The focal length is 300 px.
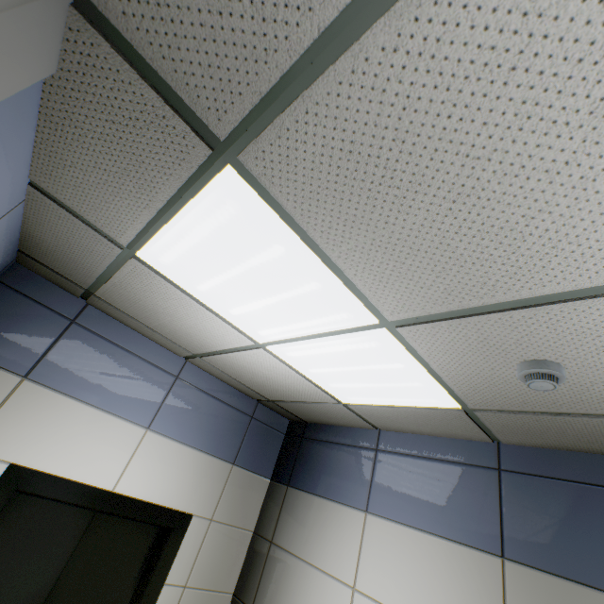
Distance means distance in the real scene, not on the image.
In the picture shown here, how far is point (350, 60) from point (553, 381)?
4.62 feet

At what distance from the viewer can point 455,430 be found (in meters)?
2.30

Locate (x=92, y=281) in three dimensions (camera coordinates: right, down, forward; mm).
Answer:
(-1490, -144, 2143)

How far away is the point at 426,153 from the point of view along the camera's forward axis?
768 mm

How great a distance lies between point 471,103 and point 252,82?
0.52 meters

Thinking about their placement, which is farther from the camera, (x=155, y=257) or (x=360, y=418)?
(x=360, y=418)

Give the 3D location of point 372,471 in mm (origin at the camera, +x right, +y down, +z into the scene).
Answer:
(635, 1531, 2729)

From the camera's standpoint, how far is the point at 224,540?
117 inches

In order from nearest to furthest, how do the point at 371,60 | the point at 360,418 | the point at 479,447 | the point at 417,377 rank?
the point at 371,60 → the point at 417,377 → the point at 479,447 → the point at 360,418

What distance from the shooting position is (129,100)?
0.91m

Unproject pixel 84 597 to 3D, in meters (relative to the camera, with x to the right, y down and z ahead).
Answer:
(-1.64, 2.23, 2.28)

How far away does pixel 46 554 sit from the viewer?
2.18 m

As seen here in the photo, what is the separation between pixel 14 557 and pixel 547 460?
12.0 feet

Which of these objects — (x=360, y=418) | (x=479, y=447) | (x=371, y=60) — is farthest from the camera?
(x=360, y=418)

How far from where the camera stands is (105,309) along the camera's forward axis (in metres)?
2.54

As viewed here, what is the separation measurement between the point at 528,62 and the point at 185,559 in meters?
3.78

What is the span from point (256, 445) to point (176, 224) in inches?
113

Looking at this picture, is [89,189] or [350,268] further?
[89,189]

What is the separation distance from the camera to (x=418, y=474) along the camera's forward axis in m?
2.46

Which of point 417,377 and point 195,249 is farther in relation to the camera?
point 417,377

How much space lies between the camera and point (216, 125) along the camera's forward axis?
2.90ft

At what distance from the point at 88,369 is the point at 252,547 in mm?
2397

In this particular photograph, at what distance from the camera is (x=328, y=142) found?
0.82 meters
